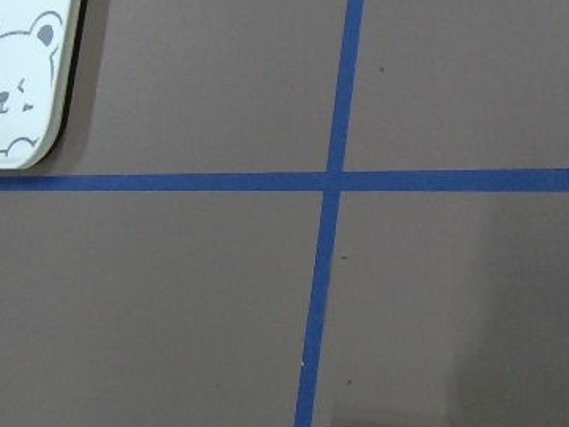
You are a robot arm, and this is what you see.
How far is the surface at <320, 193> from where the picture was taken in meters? 0.373 m
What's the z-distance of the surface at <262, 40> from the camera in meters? 0.416 m
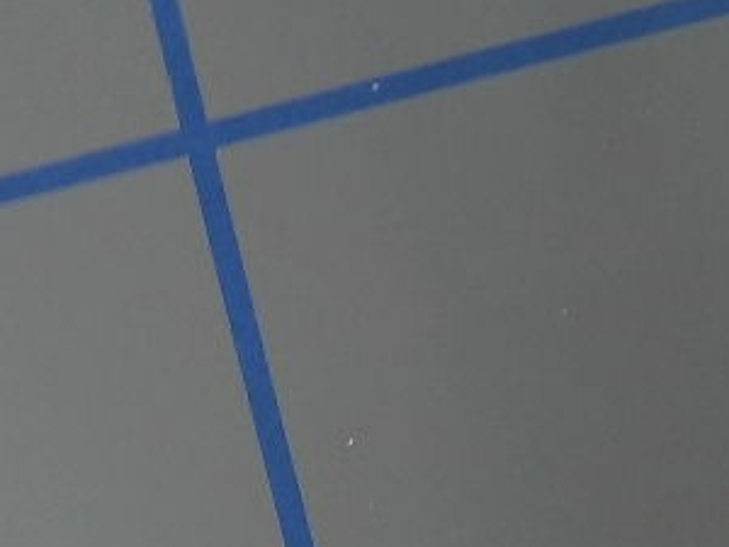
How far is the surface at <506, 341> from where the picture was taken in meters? 0.420 m
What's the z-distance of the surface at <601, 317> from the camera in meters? 0.424 m
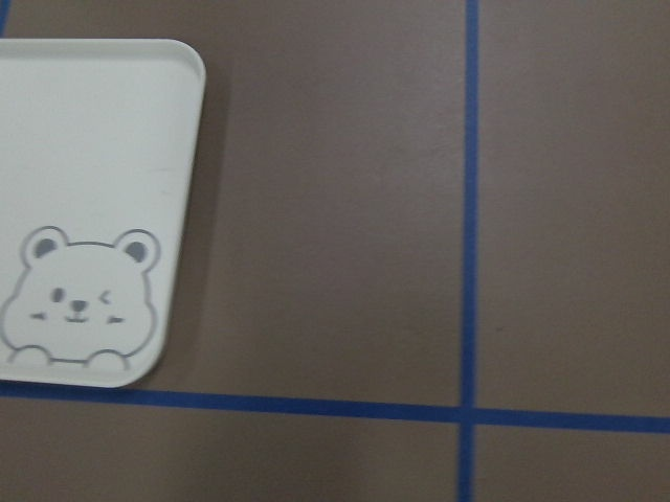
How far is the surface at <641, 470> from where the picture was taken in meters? 0.307 m
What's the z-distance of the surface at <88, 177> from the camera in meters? 0.375 m
